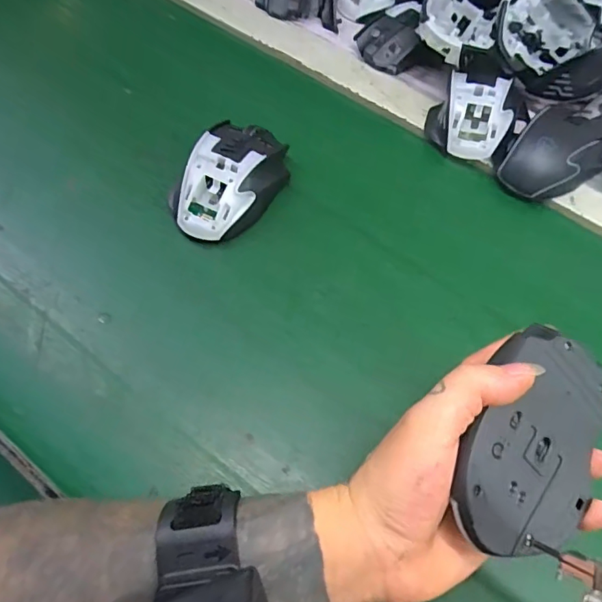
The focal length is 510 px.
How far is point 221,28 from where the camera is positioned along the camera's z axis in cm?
51.6

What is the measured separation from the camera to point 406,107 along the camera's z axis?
18.67 inches

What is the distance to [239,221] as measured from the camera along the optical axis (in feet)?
1.296

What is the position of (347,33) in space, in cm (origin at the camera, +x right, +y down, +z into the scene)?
(4.9, -27.7, 52.9)

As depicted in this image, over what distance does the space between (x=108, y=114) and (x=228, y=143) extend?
0.447 feet

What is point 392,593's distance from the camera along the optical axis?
229mm

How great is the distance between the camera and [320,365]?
13.85 inches

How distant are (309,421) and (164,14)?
0.440 metres

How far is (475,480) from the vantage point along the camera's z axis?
0.730ft

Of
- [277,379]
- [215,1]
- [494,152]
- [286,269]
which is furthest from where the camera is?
[215,1]

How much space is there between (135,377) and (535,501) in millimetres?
255

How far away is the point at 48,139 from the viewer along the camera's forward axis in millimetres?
445

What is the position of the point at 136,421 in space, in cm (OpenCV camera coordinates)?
(-10.9, 8.0, 33.6)

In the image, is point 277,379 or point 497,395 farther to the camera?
point 277,379

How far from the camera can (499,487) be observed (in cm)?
22.7

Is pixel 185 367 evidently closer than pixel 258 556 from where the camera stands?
No

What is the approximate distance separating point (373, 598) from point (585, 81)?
0.435m

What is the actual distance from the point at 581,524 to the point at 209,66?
47.6cm

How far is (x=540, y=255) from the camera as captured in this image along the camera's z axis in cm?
39.9

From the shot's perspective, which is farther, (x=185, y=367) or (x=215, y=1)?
(x=215, y=1)

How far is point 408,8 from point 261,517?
0.486 metres

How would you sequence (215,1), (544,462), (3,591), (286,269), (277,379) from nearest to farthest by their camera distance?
(3,591) → (544,462) → (277,379) → (286,269) → (215,1)

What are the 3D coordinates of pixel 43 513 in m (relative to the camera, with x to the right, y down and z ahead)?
(-0.120, 0.099, 0.237)
